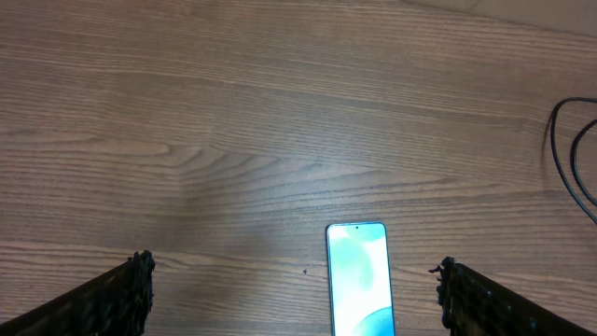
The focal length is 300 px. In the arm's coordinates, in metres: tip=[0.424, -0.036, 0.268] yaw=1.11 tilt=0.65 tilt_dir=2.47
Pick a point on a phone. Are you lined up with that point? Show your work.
Phone: at (357, 239)
Going straight down, the gripper lands at: (260, 237)
Error right in the picture ~ 0.118 m
Error up in the picture ~ -0.002 m
Picture right, in the arm's axes = (cos(yaw), sin(yaw)) = (cos(1.11), sin(1.11)) = (0.445, 0.896)
Picture up, in the arm's axes = (-sin(yaw), cos(yaw)) = (-0.896, 0.445)
Move = error right * picture right + error up * picture up = 0.118 * (0.445, 0.896) + (-0.002) * (-0.896, 0.445) = (0.054, 0.105) m
Target = tip + move = (0.424, -0.036) + (0.054, 0.105) = (0.478, 0.069) m
Length of the move = sqrt(0.054**2 + 0.105**2) = 0.118 m
Lined up (within 0.02 m)? 0.118 >= 0.02, so no
